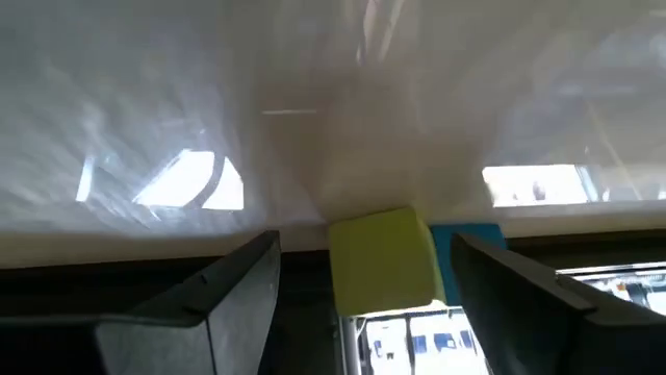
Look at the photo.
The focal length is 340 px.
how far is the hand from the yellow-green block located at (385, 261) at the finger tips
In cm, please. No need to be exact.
1 cm
